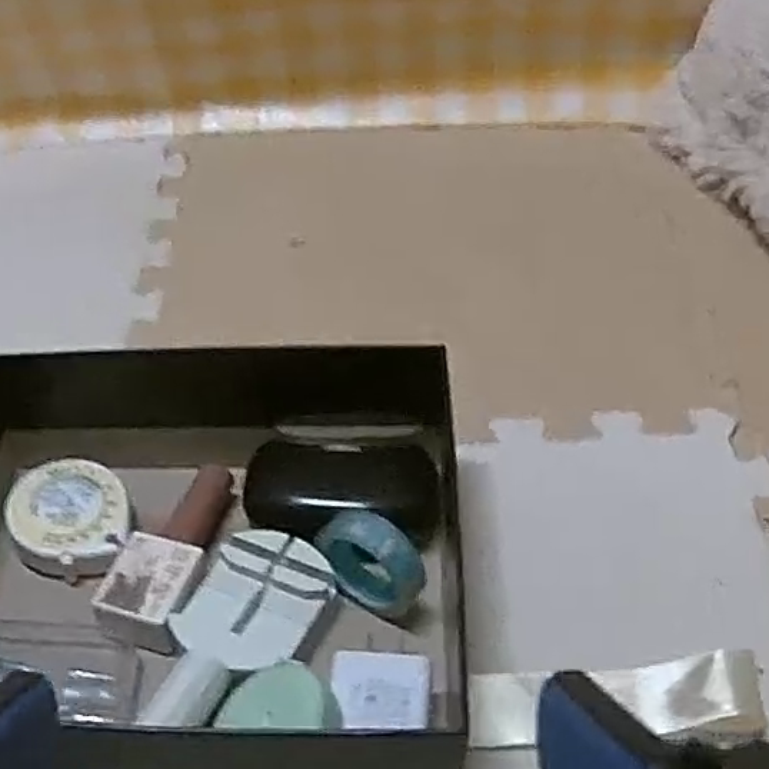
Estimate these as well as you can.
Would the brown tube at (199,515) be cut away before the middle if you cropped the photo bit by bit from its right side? no
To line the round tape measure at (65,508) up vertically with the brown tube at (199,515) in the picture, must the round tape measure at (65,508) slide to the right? yes
